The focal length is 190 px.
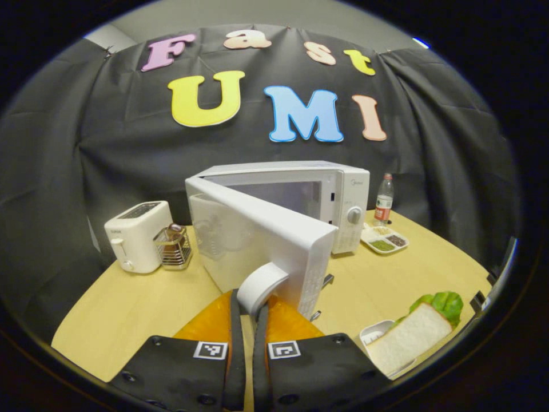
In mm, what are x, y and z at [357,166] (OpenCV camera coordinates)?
(441, -233, 869)

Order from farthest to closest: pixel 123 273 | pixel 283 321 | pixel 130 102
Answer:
1. pixel 130 102
2. pixel 123 273
3. pixel 283 321

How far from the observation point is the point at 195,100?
24.04 inches

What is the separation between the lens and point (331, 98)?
73.8 centimetres

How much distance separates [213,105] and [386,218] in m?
0.898

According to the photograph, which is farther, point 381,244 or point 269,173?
point 381,244

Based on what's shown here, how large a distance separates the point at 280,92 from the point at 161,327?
1011 millimetres

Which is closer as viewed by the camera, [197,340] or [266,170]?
[197,340]

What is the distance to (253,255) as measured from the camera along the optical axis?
161 millimetres

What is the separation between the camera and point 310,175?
1.364 ft

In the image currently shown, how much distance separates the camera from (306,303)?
0.128m

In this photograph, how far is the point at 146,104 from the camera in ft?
1.795

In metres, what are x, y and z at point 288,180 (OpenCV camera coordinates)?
(0.032, -0.065, 0.408)

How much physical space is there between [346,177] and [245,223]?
0.339 meters

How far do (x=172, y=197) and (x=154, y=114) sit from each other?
0.441 metres

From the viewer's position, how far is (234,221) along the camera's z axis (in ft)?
0.583

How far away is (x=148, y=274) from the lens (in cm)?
40.4

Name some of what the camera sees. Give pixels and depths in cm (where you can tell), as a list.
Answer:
- microwave door (257,243): 15.0 cm
- small shallow tray (372,332)
- small wire basket (173,247)
- microwave oven (337,189): 44.1 cm
- white toaster (136,236): 37.0 cm
- plastic bottle (384,199): 63.8 cm
